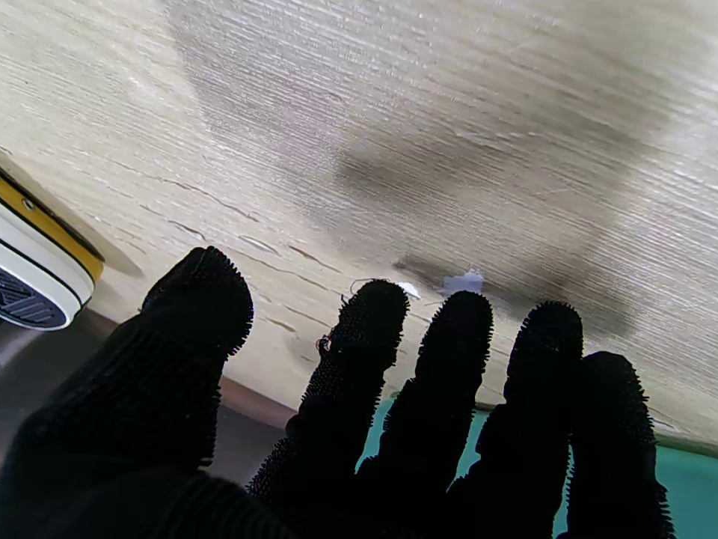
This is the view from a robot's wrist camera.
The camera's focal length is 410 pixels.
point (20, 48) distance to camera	0.140 metres.
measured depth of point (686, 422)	0.142 metres.
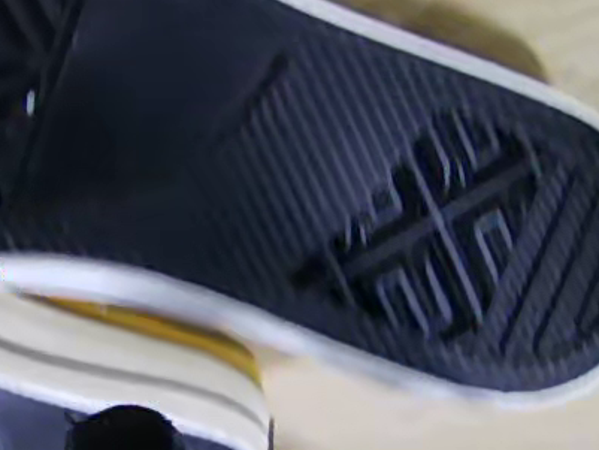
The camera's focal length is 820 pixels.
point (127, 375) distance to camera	0.249 metres.
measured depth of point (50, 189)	0.146 metres.
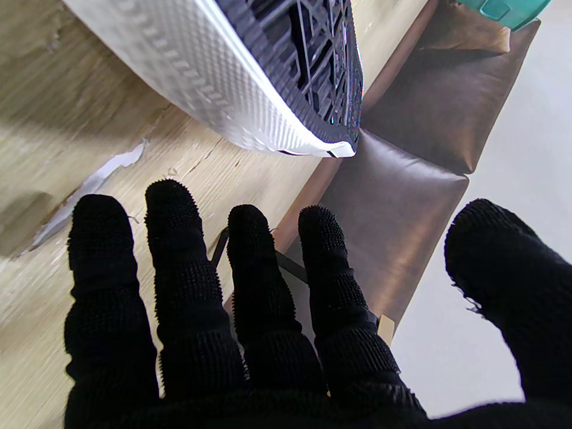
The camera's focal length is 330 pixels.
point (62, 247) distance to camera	0.125 metres.
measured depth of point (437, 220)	0.493 metres.
